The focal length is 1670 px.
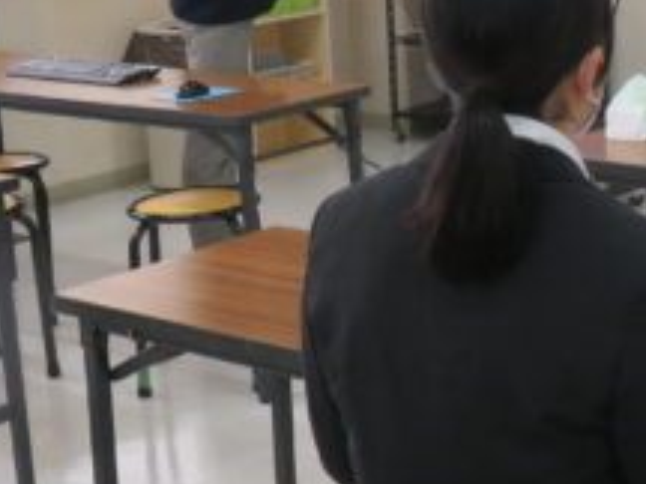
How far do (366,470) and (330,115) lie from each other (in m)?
5.73

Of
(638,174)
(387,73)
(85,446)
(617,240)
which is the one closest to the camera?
(617,240)

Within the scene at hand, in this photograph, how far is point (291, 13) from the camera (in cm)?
633

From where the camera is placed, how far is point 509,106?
4.70ft

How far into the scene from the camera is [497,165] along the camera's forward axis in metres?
1.36

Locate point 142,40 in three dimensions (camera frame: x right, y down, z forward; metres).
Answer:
(-0.63, -0.71, 6.06)

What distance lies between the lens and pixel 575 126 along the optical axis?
1478 millimetres

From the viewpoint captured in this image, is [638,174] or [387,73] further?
[387,73]

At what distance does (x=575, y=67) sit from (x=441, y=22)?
124mm

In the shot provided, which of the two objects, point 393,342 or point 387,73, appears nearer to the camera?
point 393,342

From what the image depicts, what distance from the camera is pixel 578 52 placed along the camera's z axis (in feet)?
4.68

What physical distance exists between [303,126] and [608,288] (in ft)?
17.7

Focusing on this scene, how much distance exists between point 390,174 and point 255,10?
2989mm

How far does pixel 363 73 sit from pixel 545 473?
226 inches

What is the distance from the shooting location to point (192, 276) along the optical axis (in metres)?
2.57

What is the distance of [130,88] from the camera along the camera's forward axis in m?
4.24

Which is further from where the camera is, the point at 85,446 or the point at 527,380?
the point at 85,446

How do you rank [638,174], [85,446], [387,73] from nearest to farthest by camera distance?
1. [638,174]
2. [85,446]
3. [387,73]

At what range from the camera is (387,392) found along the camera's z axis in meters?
1.47

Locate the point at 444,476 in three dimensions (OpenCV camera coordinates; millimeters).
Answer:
(105, 201, 1455)

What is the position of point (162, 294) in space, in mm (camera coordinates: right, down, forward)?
(-226, 74, 2494)

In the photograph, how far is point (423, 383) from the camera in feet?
4.72

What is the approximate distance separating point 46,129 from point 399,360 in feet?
15.3
